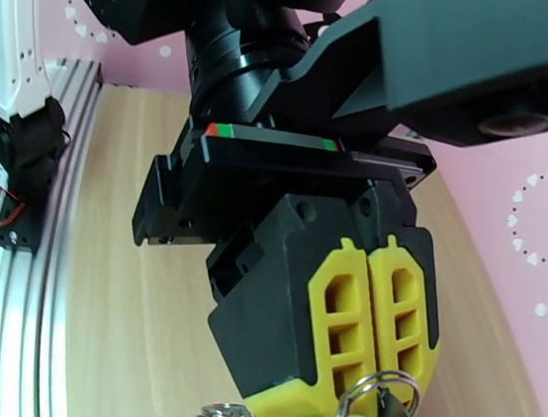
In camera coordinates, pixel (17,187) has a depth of 0.441 meters.
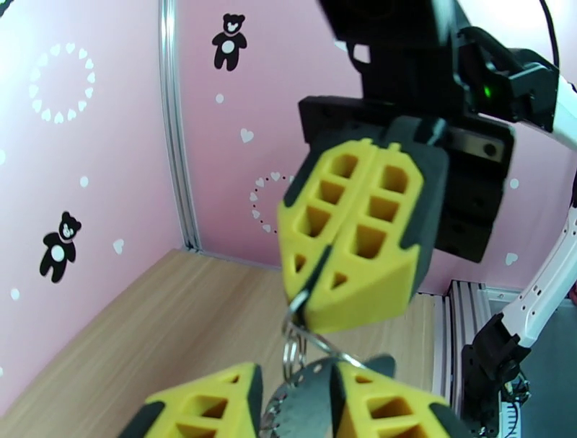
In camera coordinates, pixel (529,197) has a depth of 0.502 meters.
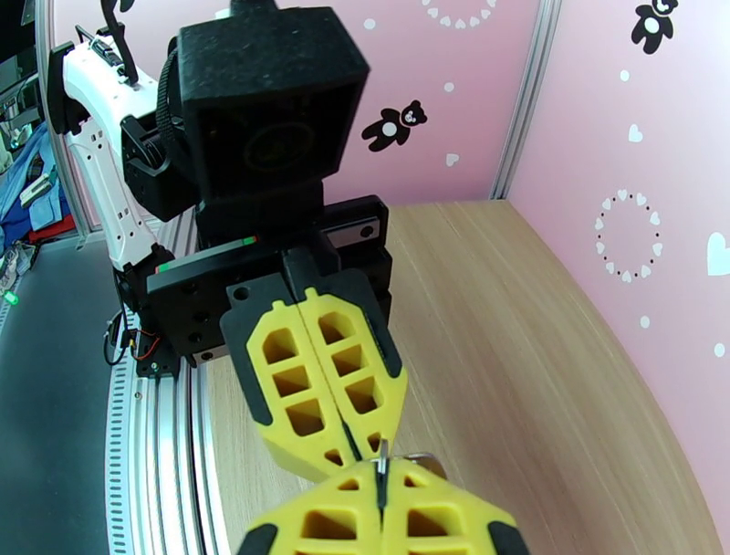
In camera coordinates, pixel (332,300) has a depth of 0.127 meters.
